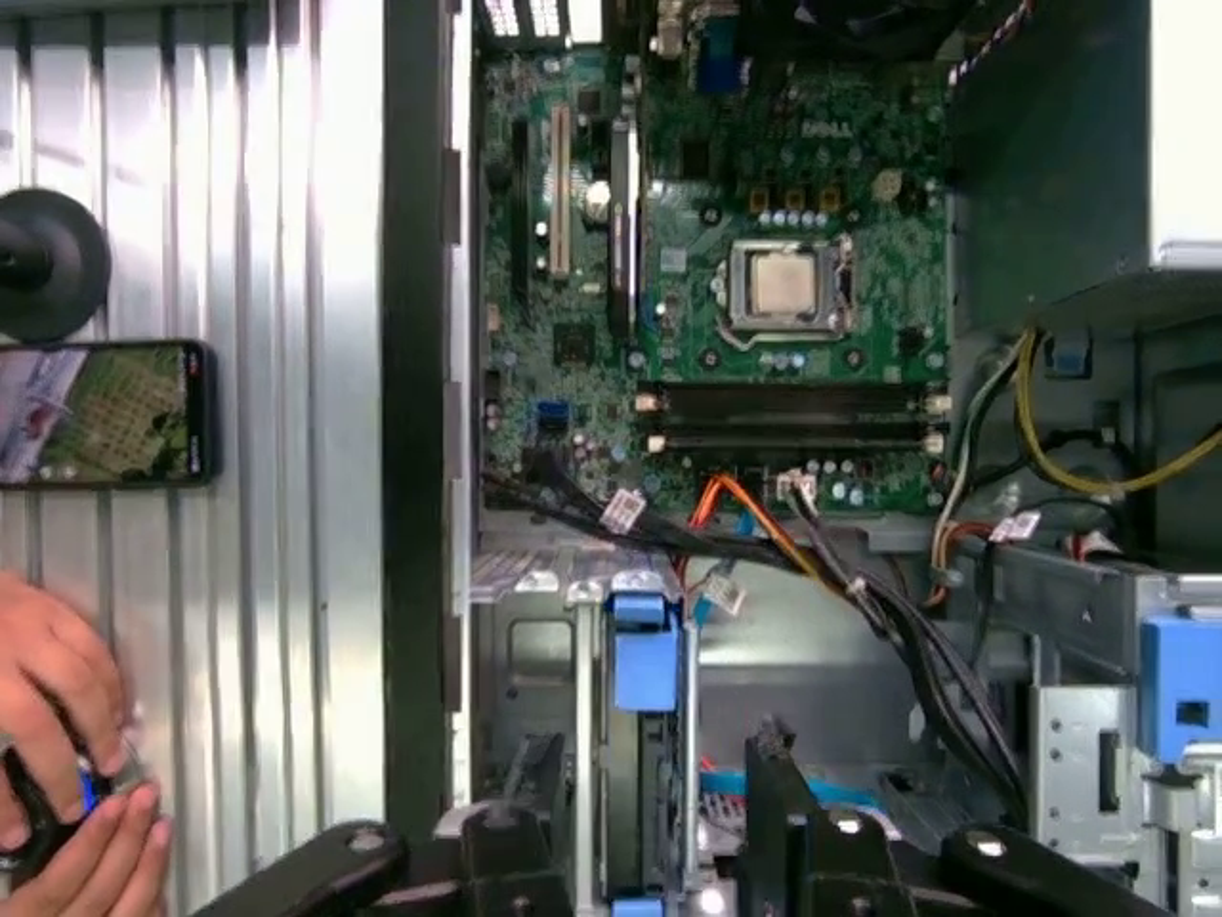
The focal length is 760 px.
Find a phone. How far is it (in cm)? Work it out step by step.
Pixel: (104, 415)
Endpoints: (109, 342), (109, 488)
Apparent size = 488 - 342 = 146 px
Actual size ≈ 7.8 cm
Depth = focal length × actual size / apparent size = 760 × 7.8 / 146 = 40.6 cm
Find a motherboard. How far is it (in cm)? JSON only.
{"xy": [715, 295], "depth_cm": 39.6}
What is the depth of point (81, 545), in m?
0.414
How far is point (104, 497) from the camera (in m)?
0.417
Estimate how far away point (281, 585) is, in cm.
41.6
